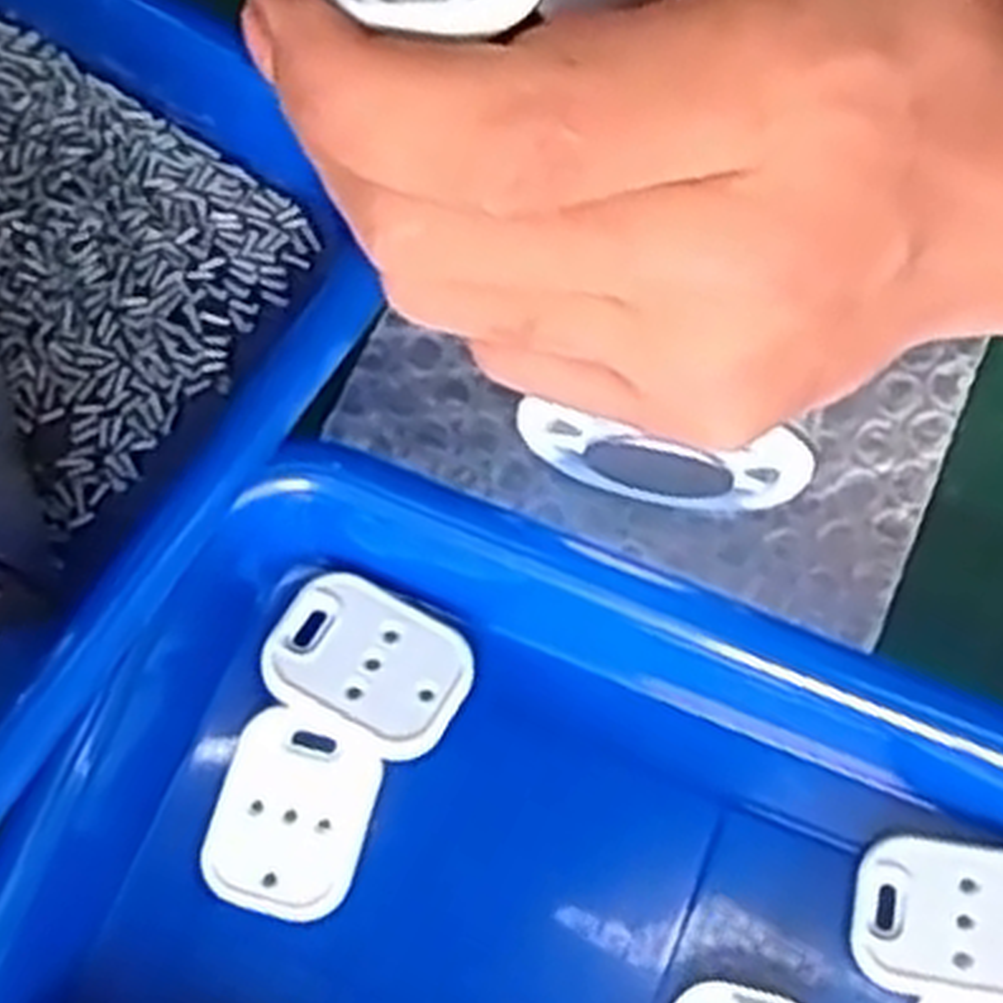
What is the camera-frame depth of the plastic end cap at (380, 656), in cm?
30.2
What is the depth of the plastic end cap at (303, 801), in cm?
29.9
